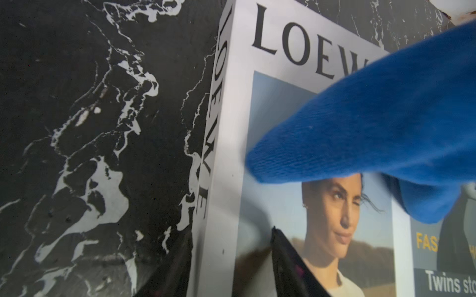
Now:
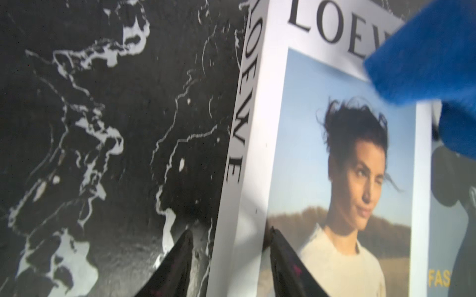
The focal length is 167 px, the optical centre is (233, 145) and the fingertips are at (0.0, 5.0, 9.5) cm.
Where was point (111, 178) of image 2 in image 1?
[146, 116]
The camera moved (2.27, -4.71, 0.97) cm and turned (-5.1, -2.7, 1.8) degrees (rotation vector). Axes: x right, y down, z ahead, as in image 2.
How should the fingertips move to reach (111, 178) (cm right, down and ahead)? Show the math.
Same point in image 1: (146, 116)
Lens distortion: small
Without the rotation = (146, 116) rotated by (5.1, 2.7, -1.8) degrees = (153, 104)
Shift in y = 104 - 178 = -74 px
Pixels from centre = 104 - 145 = -41 px
Depth = (focal length * move down - pixels from centre * move ahead) / shift = (167 * (-4.71) - (-41) * 0.97) / (-74) = (-786.57 - (-39.77)) / (-74) = -746.8 / (-74) = 10.1 cm
Right of the camera = (x - centre x) * depth / focal length = (111 - 233) * 10.1 / 167 = -7.4 cm
Down from the camera = (y - centre y) * depth / focal length = (178 - 145) * 10.1 / 167 = 2.0 cm
Offset = (right, down, depth) - fingertips = (-7.4, 2.0, 10.1) - (0.0, 5.0, 9.5) = (-7.4, -3.0, 0.6) cm
Between the fingers? no
